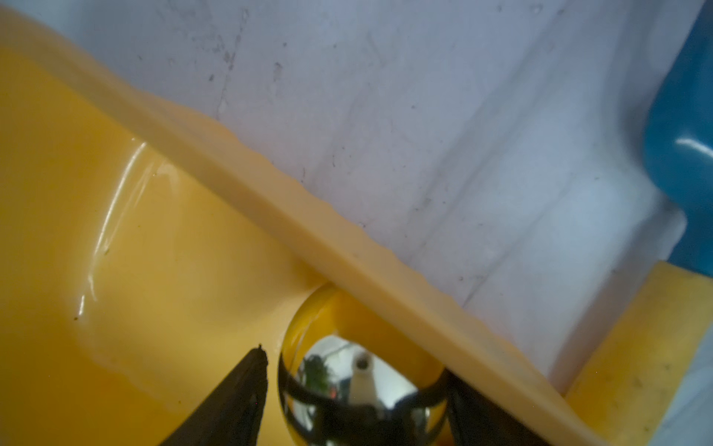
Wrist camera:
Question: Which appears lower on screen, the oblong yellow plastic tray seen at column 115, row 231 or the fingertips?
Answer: the fingertips

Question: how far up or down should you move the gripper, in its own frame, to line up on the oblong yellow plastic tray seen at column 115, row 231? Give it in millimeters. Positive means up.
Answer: 28

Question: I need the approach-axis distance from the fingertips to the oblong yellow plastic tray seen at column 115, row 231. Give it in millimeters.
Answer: 44

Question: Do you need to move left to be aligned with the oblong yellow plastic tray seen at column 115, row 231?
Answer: yes

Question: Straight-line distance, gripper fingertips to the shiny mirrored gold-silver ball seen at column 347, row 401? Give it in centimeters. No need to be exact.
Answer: 2

